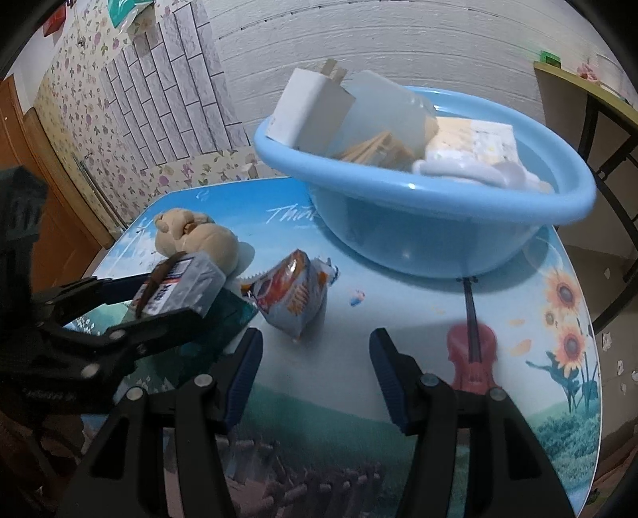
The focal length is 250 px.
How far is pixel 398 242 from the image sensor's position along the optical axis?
0.401ft

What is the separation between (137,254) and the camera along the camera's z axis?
0.832ft

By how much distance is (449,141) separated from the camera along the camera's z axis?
11.4 centimetres

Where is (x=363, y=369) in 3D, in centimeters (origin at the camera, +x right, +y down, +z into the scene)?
(2.6, 5.5, 12.5)

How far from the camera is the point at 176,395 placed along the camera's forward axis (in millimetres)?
63

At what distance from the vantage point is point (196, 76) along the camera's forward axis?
520 mm

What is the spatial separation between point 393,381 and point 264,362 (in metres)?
0.084

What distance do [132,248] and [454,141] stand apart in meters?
0.372

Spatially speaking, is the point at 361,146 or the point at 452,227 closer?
the point at 452,227

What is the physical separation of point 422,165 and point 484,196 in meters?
0.035

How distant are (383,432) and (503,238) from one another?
11.3 centimetres

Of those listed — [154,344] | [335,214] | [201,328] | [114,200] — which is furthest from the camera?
[114,200]

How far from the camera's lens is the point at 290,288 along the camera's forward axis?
0.136 m

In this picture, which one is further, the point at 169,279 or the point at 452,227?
the point at 169,279

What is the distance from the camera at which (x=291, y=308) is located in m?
0.131

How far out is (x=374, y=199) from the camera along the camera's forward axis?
0.078m

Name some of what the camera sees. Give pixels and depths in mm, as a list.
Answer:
- blue basin [419,239]: 112 mm
- snack packet [291,295]: 134 mm
- table [399,303]: 148 mm
- floss box [180,287]: 119 mm

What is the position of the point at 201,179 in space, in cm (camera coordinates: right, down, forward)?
(-47.0, -36.7, 87.8)
